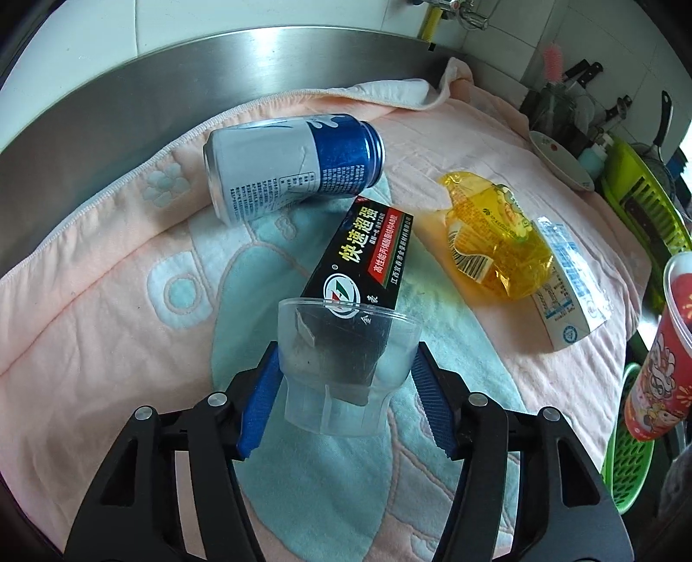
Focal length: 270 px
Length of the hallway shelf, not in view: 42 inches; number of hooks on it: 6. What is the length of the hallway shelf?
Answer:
The hallway shelf is 42 inches long.
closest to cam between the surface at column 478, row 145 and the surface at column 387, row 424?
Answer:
surface at column 387, row 424
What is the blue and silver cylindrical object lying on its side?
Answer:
It is a drink can.
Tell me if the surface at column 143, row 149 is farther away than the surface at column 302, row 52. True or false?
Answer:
False
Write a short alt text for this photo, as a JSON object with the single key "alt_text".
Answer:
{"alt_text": "A robot gripper holds a clear plastic cup above a pink and teal cloth with a few packages on it, in a kitchen."}
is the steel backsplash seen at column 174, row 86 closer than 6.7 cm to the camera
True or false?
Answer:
False
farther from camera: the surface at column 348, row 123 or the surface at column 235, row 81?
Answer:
surface at column 235, row 81
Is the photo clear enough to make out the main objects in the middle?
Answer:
Yes, the main objects in the middle are reasonably sharp and lit well enough to make out.
